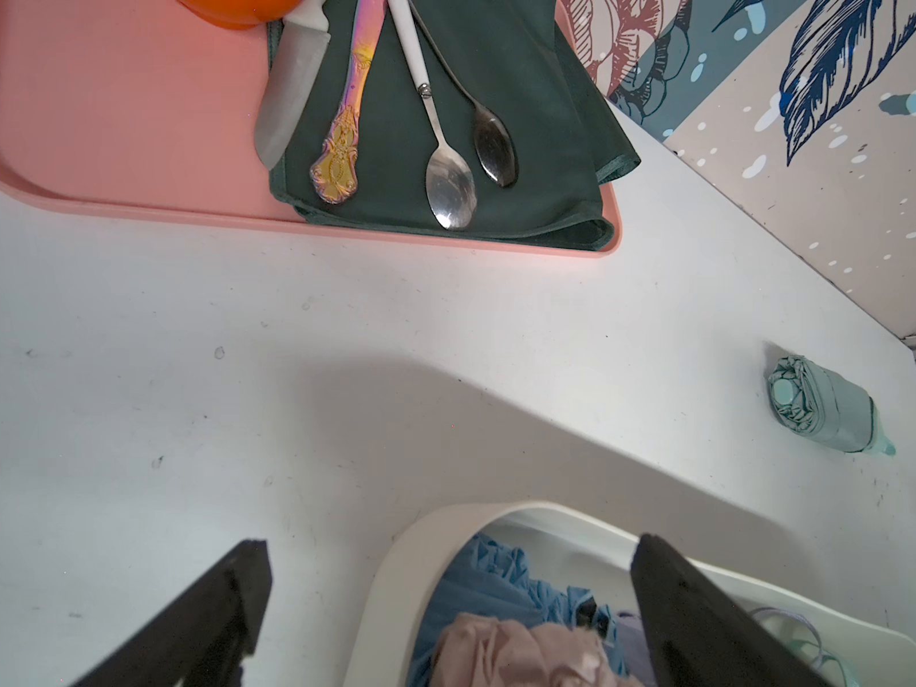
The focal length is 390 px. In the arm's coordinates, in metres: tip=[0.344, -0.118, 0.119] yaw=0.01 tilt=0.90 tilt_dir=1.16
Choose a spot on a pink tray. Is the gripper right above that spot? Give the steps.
Pink tray: at (106, 96)
Going straight down, the gripper lands at: (352, 517)
Gap right in the picture: about -0.132 m
Gap up in the picture: about 0.178 m
Picture right, in the arm's axes = (cos(yaw), sin(yaw)) = (cos(0.01), sin(0.01)) = (1.000, 0.010)
Picture up, in the arm's axes = (-sin(yaw), cos(yaw)) = (-0.010, 1.000)
Move = gap right * picture right + gap up * picture up = -0.132 * (1.000, 0.010) + 0.178 * (-0.010, 1.000) = (-0.134, 0.177) m
Goal = tip + move = (0.344, -0.118) + (-0.134, 0.177) = (0.210, 0.059) m
Length of the move = sqrt((-0.134)^2 + 0.177^2) = 0.222 m
Lined up (within 0.02 m)? 0.222 >= 0.02, so no
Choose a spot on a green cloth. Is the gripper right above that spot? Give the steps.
Green cloth: at (502, 44)
Going straight down, the gripper lands at: (352, 517)
Gap right in the picture: about 0.087 m
Gap up in the picture: about 0.317 m
Picture right, in the arm's axes = (cos(yaw), sin(yaw)) = (cos(0.01), sin(0.01)) = (1.000, 0.010)
Picture up, in the arm's axes = (-sin(yaw), cos(yaw)) = (-0.010, 1.000)
Move = gap right * picture right + gap up * picture up = 0.087 * (1.000, 0.010) + 0.317 * (-0.010, 1.000) = (0.084, 0.318) m
Goal = tip + move = (0.344, -0.118) + (0.084, 0.318) = (0.428, 0.200) m
Length of the move = sqrt(0.084^2 + 0.318^2) = 0.329 m
Lined up (within 0.02 m)? 0.329 >= 0.02, so no
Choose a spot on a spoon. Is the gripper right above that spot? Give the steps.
Spoon: at (449, 180)
Going straight down, the gripper lands at: (352, 517)
Gap right in the picture: about 0.045 m
Gap up in the picture: about 0.189 m
Picture right, in the arm's axes = (cos(yaw), sin(yaw)) = (cos(0.01), sin(0.01)) = (1.000, 0.010)
Picture up, in the arm's axes = (-sin(yaw), cos(yaw)) = (-0.010, 1.000)
Move = gap right * picture right + gap up * picture up = 0.045 * (1.000, 0.010) + 0.189 * (-0.010, 1.000) = (0.043, 0.189) m
Goal = tip + move = (0.344, -0.118) + (0.043, 0.189) = (0.387, 0.071) m
Length of the move = sqrt(0.043^2 + 0.189^2) = 0.194 m
Lined up (within 0.02 m)? 0.194 >= 0.02, so no
